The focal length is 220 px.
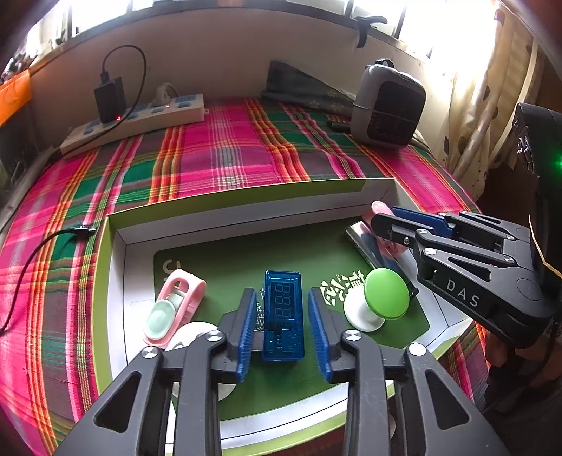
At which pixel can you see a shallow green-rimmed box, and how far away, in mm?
(116, 281), 111 mm

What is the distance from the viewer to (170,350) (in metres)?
0.071

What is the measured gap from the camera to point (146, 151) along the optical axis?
214mm

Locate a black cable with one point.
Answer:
(35,253)

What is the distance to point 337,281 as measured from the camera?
0.148 meters

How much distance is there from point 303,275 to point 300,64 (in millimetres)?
404

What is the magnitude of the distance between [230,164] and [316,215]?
0.345ft

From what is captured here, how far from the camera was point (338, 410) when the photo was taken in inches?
3.69

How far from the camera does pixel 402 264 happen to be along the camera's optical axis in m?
0.165

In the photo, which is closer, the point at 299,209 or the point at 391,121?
the point at 299,209

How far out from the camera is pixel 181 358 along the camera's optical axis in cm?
6.9

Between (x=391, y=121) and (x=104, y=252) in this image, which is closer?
(x=104, y=252)

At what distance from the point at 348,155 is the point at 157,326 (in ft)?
0.919

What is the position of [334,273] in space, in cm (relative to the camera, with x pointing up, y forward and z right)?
(-2.5, 15.1, 3.9)

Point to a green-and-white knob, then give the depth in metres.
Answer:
[383,298], 0.110 metres

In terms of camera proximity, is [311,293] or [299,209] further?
[299,209]

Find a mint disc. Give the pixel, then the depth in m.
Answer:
(159,320), 0.093 m

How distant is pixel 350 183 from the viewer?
0.167 metres

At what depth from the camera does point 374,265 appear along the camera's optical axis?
153 mm

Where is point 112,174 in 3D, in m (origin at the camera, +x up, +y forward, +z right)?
(0.074, 0.186, -0.193)

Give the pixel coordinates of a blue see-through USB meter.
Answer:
(283, 316)

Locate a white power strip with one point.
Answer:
(141,119)

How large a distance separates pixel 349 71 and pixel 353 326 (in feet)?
1.573
